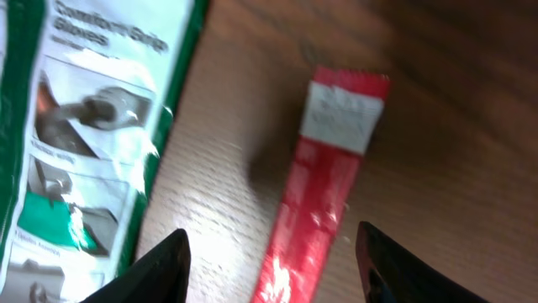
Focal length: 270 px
Input: Panning which way, left or right, would carry the mint pouch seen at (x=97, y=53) out of view before it ever reaches the centre? Answer in JSON.
Output: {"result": "right"}
Input: Which vertical edge of the frame is not the closest one to the mint pouch, left or right? Answer in JSON.
Output: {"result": "right"}
